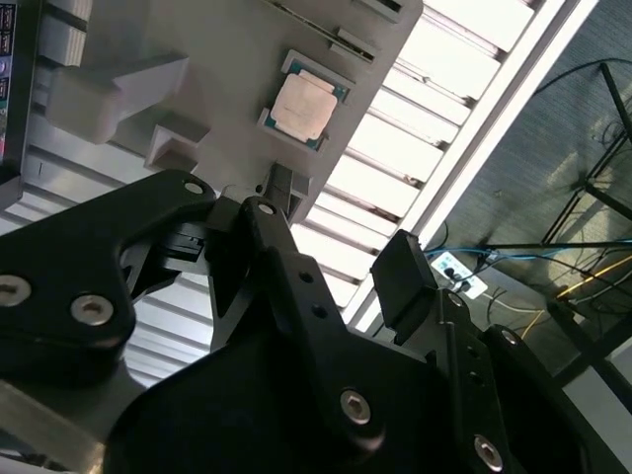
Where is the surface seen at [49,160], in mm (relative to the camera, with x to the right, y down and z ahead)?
(-238, -67, 347)

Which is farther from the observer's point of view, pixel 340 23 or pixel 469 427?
pixel 340 23

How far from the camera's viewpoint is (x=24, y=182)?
0.35 metres

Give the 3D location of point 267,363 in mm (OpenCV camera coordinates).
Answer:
(-9, 24, 72)

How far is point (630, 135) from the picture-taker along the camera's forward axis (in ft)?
3.25

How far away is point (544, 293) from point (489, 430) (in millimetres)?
1584

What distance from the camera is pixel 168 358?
0.47m

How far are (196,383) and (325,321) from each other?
2.7cm

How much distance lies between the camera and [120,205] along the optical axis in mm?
87

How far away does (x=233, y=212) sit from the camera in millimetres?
115

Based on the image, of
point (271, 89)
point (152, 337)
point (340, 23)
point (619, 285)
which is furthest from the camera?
point (619, 285)

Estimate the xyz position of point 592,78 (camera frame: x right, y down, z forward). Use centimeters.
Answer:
(77.5, -43.6, 107.6)

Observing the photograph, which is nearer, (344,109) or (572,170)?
(344,109)

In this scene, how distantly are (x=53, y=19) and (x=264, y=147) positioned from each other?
0.18m

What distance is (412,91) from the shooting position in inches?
12.44

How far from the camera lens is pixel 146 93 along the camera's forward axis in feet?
0.81

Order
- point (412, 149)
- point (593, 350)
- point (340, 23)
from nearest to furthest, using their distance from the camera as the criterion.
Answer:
point (340, 23), point (412, 149), point (593, 350)

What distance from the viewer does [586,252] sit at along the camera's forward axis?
1.34 metres

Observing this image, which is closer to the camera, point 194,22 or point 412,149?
point 194,22

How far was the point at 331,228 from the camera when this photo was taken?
1.238 ft

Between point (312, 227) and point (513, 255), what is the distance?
1.02 metres

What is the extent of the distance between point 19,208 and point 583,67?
4.298ft

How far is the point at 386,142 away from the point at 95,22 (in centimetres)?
24.5
